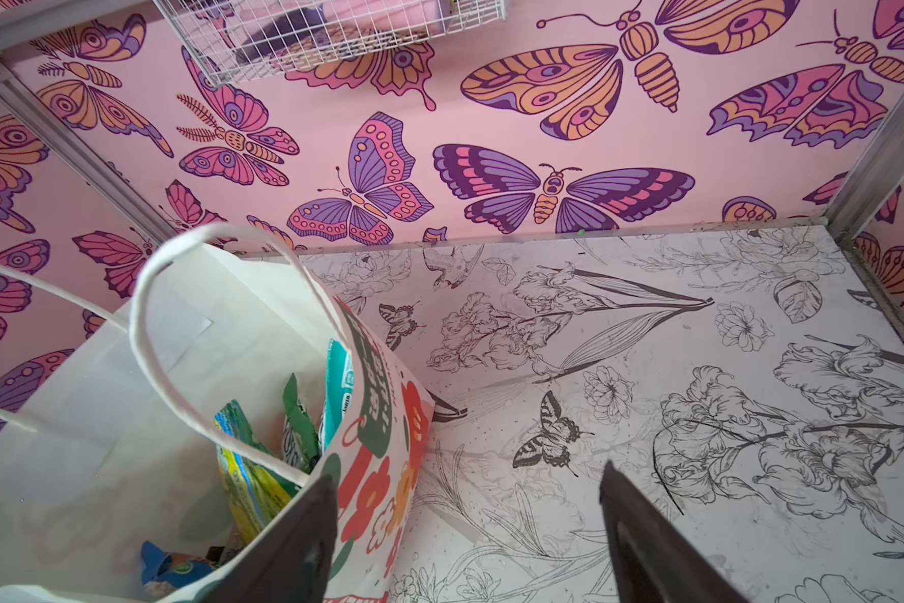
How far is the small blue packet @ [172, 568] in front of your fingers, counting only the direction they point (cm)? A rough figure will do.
7 cm

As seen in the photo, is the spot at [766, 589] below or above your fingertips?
below

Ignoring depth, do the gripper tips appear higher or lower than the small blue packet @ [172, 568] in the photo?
higher

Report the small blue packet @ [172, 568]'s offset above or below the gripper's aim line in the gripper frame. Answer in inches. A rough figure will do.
6 in down

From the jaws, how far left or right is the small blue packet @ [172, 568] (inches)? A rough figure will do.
7 in to the left

